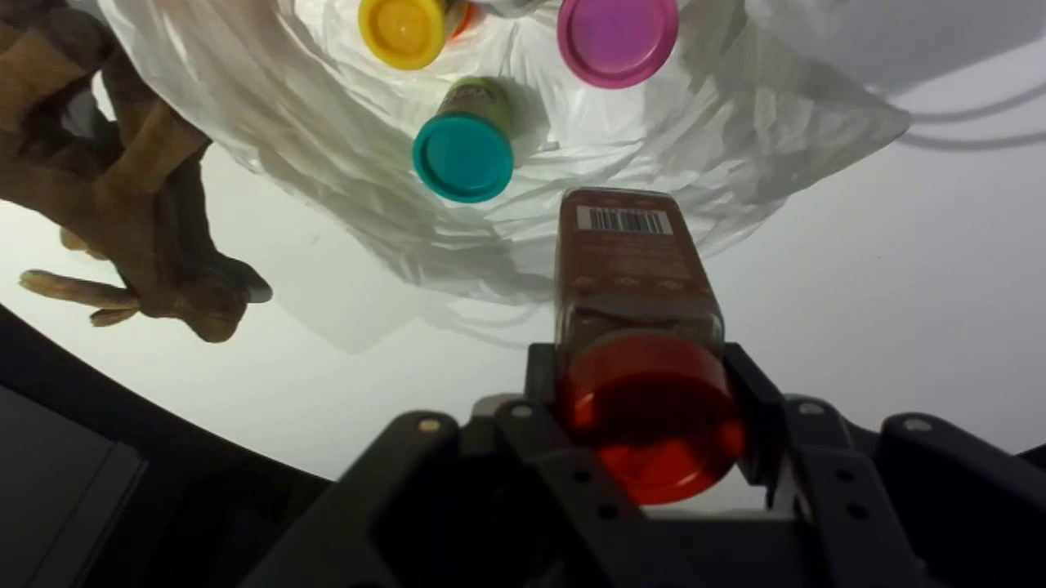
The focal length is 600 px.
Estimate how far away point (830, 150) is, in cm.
25.5
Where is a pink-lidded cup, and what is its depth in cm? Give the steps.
Pixel: (615, 33)
Edge pixels: (558, 44), (673, 44)
Span in pixels = 673 - 558 = 115 px
True span ≈ 4.9 cm
Depth = focal length * true span / span in pixels = 600 * 4.9 / 115 = 25.6 cm
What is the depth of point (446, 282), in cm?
31.6
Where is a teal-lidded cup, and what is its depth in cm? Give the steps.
Pixel: (462, 145)
Edge pixels: (460, 80), (464, 203)
Span in pixels = sqrt((464 - 460)^2 + (203 - 80)^2) = 123 px
True span ≈ 6.4 cm
Depth = focal length * true span / span in pixels = 600 * 6.4 / 123 = 31.2 cm
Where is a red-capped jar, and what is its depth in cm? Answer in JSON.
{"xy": [648, 409], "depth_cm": 13.6}
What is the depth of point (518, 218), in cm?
34.7
